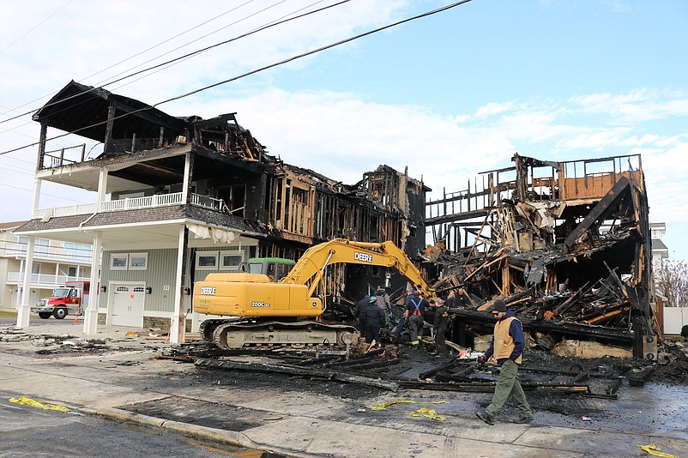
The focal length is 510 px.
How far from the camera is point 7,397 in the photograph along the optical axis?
29.5ft

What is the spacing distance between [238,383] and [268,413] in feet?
9.09

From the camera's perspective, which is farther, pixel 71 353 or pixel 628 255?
pixel 628 255

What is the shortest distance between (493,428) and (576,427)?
1153 millimetres

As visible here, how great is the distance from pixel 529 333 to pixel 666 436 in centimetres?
959

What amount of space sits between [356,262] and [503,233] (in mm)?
9693

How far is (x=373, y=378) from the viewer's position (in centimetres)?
1011

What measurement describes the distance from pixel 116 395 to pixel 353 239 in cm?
1768

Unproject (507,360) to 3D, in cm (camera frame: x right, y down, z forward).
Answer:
(233, 187, 733)

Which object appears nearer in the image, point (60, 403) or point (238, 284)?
point (60, 403)

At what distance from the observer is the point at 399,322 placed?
54.6 feet

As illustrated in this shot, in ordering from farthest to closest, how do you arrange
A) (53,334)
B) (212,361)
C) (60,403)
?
(53,334), (212,361), (60,403)

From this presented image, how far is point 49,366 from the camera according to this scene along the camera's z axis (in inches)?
493

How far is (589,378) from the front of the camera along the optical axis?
1105cm

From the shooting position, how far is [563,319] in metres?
15.6

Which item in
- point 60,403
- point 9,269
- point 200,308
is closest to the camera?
point 60,403

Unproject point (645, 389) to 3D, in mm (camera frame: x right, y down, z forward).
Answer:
(5993, 3197, 10234)

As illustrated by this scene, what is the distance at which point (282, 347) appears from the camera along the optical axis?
1534cm

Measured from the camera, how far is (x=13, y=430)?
6.61m

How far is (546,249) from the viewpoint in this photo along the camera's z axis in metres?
19.8

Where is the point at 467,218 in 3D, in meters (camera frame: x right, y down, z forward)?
(7.20, -0.62, 29.91)

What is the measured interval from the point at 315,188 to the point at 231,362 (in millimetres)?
13333
